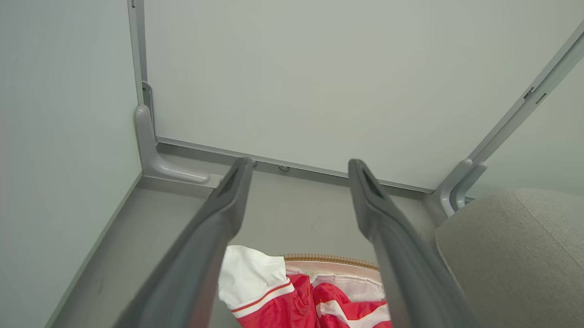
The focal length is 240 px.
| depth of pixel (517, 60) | 21.8 in |
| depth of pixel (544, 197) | 18.9 in |
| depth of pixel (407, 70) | 22.1 in |
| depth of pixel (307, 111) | 24.6 in |
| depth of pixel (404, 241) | 2.7 in |
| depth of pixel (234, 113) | 24.4 in |
